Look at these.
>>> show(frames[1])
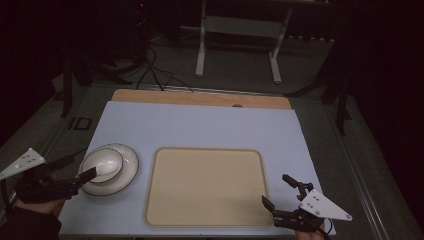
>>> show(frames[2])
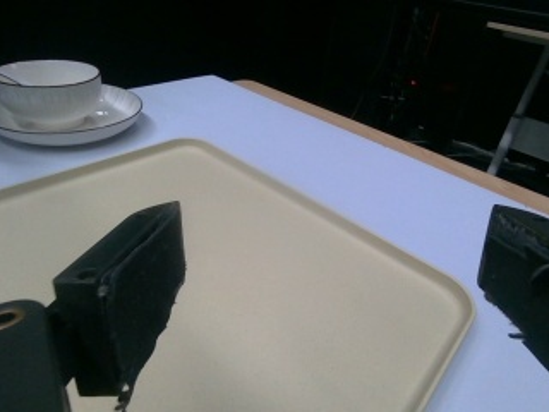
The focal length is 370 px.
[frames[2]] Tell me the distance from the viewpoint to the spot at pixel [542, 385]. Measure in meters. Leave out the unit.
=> 0.240
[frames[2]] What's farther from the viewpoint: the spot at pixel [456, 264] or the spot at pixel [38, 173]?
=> spot at pixel [38, 173]
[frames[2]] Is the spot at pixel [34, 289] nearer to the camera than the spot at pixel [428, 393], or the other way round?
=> spot at pixel [428, 393]
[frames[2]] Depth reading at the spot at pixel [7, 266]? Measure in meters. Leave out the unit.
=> 0.289
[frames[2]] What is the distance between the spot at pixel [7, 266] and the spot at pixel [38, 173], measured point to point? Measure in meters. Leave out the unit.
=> 0.143
